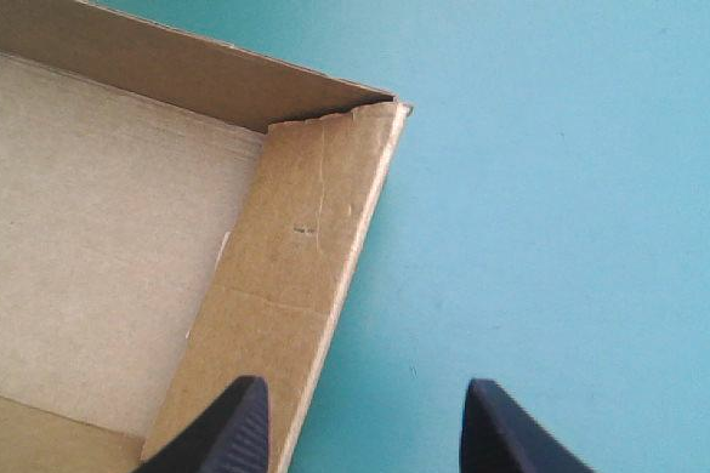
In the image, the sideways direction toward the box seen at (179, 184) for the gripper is left.
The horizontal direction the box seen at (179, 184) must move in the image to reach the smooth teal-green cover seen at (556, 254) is right.
